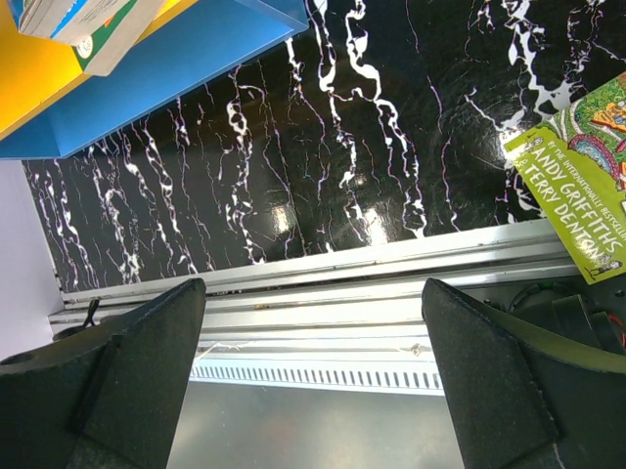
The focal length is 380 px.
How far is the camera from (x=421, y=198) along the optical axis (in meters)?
0.38

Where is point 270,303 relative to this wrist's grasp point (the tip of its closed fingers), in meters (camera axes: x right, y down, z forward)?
(-0.059, 0.065, 0.353)

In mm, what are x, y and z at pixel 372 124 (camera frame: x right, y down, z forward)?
(55, -115, 384)

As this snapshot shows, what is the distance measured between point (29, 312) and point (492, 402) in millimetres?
944

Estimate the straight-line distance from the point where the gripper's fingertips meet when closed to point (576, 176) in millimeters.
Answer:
254

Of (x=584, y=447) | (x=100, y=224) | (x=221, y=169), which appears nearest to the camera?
(x=584, y=447)

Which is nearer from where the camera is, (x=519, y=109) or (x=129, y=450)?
(x=129, y=450)

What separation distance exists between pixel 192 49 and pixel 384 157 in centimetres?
27.6

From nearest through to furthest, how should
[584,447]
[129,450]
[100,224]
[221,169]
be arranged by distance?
[584,447] < [129,450] < [221,169] < [100,224]

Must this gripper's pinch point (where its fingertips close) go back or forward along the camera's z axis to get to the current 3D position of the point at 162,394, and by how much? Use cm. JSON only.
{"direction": "back", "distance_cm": 4.0}

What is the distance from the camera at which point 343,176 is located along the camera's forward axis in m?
0.41

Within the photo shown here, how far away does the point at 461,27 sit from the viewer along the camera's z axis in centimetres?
32.8

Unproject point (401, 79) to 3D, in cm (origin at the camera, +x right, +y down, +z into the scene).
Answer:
(8.0, -15.1, 36.1)

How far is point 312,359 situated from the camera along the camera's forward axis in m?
0.48

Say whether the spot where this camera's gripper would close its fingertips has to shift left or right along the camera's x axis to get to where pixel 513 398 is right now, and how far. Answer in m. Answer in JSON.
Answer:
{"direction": "right", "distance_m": 0.044}

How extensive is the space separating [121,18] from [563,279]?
1.378ft

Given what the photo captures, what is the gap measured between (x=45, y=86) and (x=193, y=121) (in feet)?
0.52

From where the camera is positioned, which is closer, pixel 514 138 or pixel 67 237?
pixel 514 138

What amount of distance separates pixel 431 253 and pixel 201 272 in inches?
12.96

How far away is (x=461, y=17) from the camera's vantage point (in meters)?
0.33

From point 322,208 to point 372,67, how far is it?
154mm

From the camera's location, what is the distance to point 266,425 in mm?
549

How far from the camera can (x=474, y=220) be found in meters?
0.36

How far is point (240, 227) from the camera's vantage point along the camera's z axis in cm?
49.6

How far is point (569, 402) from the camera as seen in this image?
0.06 meters

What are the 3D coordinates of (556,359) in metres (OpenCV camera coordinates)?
(0.046, 0.023, 0.072)

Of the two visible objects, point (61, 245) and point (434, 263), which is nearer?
point (434, 263)
